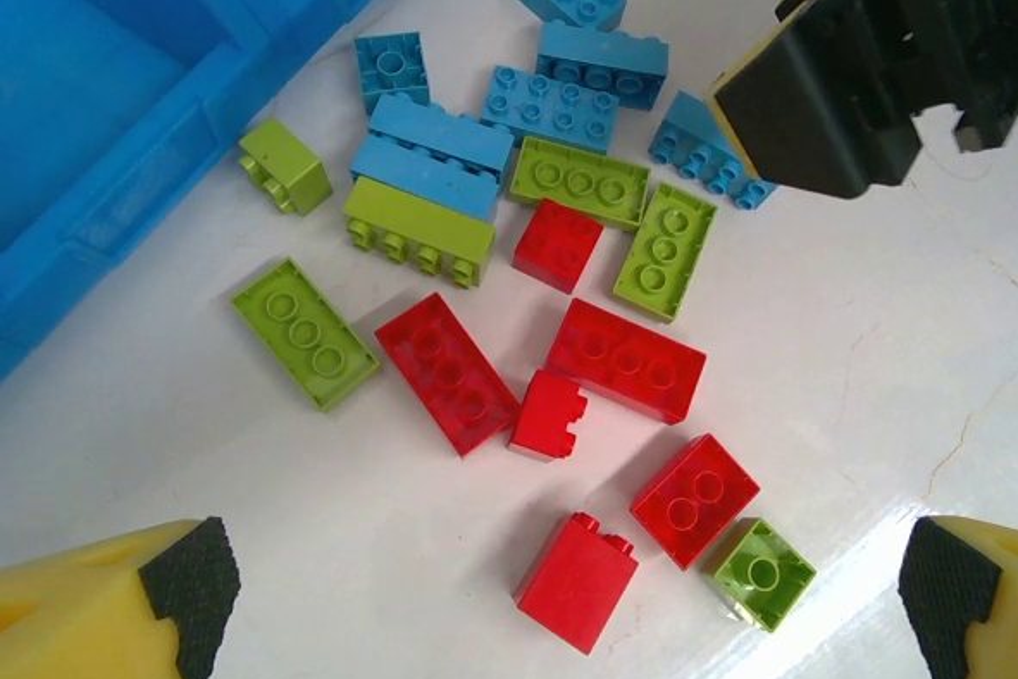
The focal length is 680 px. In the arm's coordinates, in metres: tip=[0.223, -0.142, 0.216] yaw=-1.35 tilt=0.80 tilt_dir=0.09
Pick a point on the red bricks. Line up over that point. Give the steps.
Red bricks: pixel (620, 362)
Spot straight below the gripper: (500, 544)
Offset right in the image ≈ 0.049 m
Offset up in the image ≈ 0.073 m
Image right, in the arm's axes = (cos(yaw), sin(yaw)) = (cos(-1.35), sin(-1.35)) = (0.219, -0.976)
Image up, in the arm's axes = (-sin(yaw), cos(yaw)) = (0.976, 0.219)
Move = offset right · image right + offset up · image up = 0.049 · (0.219, -0.976) + 0.073 · (0.976, 0.219) = (0.082, -0.032) m
New position = tip + move = (0.223, -0.142) + (0.082, -0.032) = (0.305, -0.174) m
Length of the move = √(0.082² + (-0.032)²) = 0.088 m
Lined up to begin with (within 0.02 m)? 0.088 ≥ 0.02, so no
